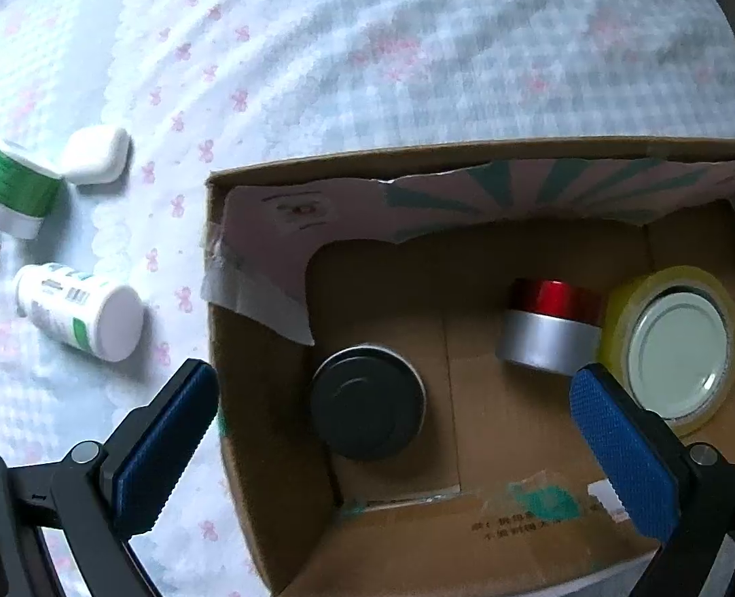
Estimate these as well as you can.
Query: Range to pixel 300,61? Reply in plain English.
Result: 10.0 inches from the camera.
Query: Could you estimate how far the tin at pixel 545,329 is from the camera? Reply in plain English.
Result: Somewhere near 6.5 inches.
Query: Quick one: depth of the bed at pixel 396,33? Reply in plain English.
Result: I'd estimate 9.8 inches.
